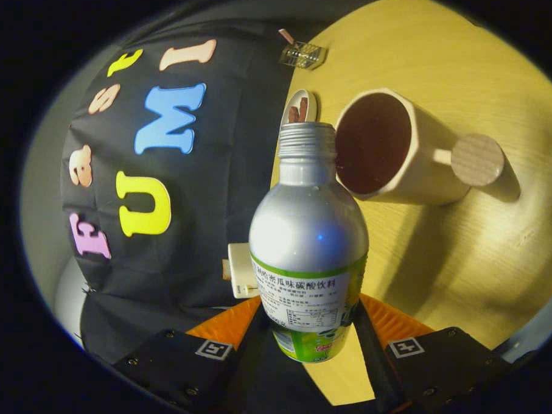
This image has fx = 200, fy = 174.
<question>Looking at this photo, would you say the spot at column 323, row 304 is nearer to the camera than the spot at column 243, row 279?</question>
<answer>Yes.</answer>
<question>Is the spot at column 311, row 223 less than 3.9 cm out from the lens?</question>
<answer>No.</answer>
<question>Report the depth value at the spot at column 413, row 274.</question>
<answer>17.6 cm.</answer>
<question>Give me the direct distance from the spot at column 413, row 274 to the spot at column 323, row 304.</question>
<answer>16.5 cm.</answer>
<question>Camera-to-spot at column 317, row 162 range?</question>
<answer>8.3 cm.</answer>
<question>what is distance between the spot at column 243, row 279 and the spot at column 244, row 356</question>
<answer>43.9 cm.</answer>
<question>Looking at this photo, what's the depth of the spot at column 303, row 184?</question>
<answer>8.6 cm.</answer>
